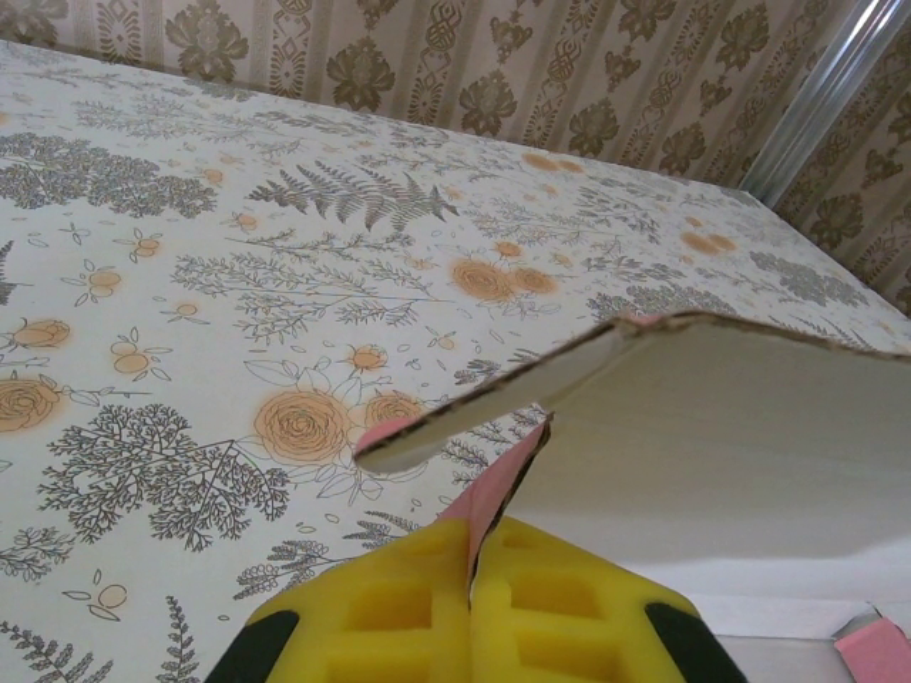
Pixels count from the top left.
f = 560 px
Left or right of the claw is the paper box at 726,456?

right

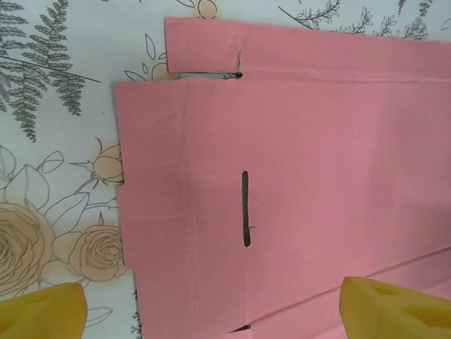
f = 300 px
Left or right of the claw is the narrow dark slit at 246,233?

right

